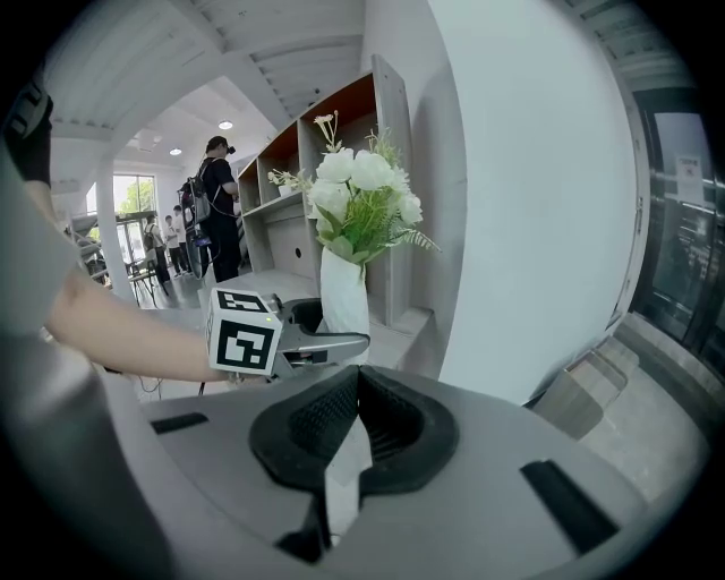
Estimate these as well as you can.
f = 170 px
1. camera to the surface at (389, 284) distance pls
355 millimeters
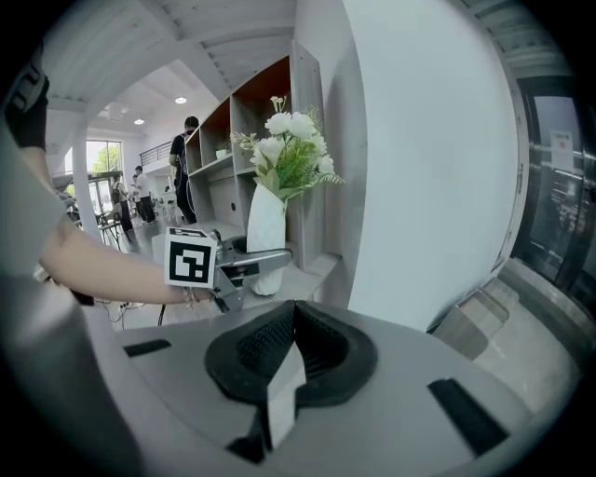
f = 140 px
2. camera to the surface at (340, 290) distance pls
474 millimeters
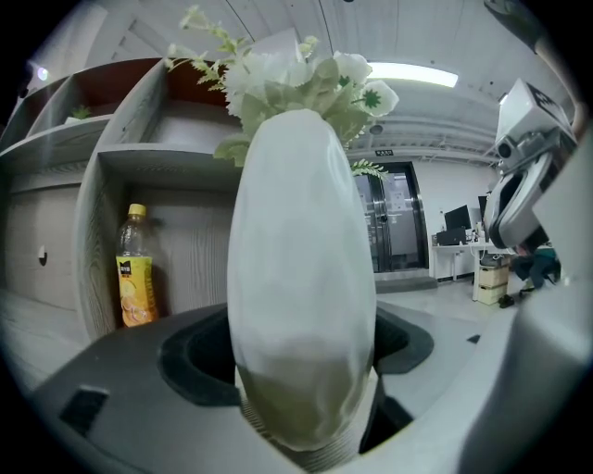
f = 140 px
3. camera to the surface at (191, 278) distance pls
229 millimeters
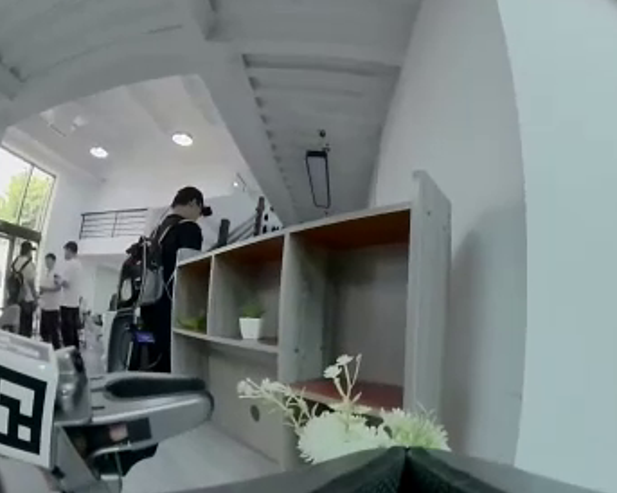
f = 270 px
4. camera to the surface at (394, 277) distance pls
478 millimeters
